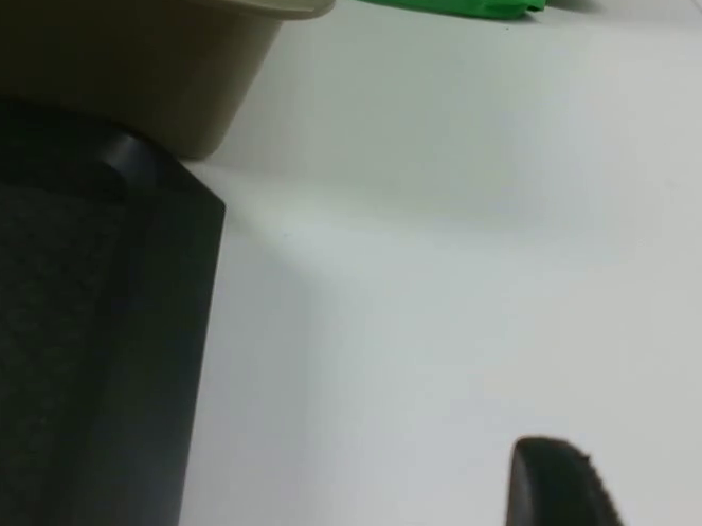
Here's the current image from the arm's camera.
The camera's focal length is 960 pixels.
**I'd like the distance from the camera to point 658,519. Give it in m.**
approximately 0.317 m

**I'd like the distance from the camera to the counter at 520,227. Give it in m.**
approximately 0.441 m

**I'd like the distance from the camera to point 257,10. Give it in m.**
approximately 0.347 m

**I'd like the distance from the camera to point 266,509. Give it in m.**
approximately 0.280 m

**I'd like the distance from the camera to point 356,124. Give it in m.**
approximately 0.481 m

**I'd like the distance from the camera to point 480,17. Give it in m.**
approximately 0.640 m

**What's the range from the camera to point 132,311 (m)?**
approximately 0.313 m

